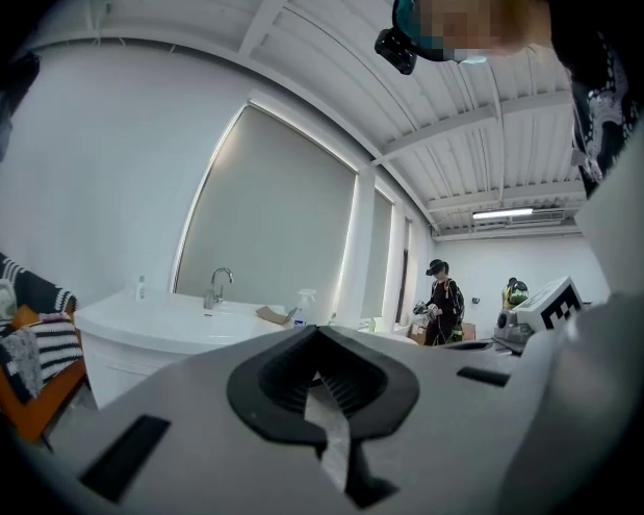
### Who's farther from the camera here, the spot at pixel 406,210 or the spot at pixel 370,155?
the spot at pixel 406,210

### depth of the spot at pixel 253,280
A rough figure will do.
1.2 meters

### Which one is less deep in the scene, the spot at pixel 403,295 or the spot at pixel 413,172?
the spot at pixel 413,172

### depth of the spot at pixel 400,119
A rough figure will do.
1.3 meters

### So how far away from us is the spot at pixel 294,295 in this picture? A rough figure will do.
1.4 meters

